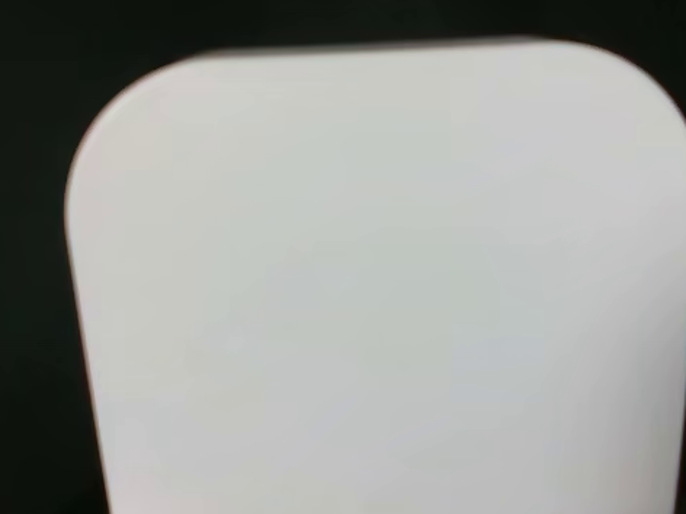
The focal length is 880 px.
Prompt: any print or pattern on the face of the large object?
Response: none visible, plain and smooth

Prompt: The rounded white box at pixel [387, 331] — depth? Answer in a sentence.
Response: It's 3.6 inches away.

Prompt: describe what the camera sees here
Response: A close-up, slightly blurry view of a plain white shape with rounded corners against a nearly black background.

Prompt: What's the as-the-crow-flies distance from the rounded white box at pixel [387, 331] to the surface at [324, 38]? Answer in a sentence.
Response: They're about 5.4 inches apart.

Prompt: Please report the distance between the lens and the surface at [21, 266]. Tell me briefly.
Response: 9.2 inches or so.

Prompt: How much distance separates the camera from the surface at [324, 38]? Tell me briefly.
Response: About 8.5 inches.

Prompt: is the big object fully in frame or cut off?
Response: It's cut off at the bottom and right edges of the frame.

